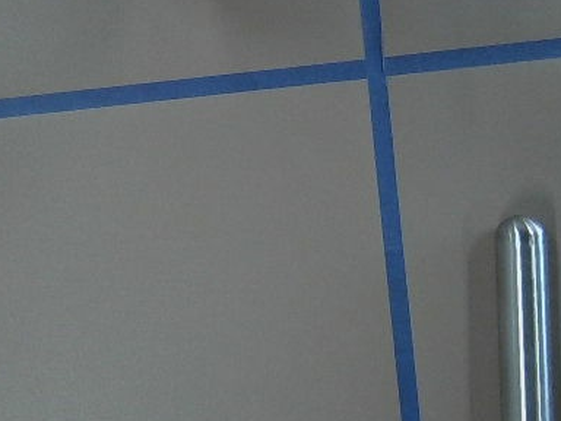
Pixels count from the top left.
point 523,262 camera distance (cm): 35
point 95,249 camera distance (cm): 35
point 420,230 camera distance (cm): 35
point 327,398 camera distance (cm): 36
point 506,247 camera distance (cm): 35
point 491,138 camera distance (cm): 35
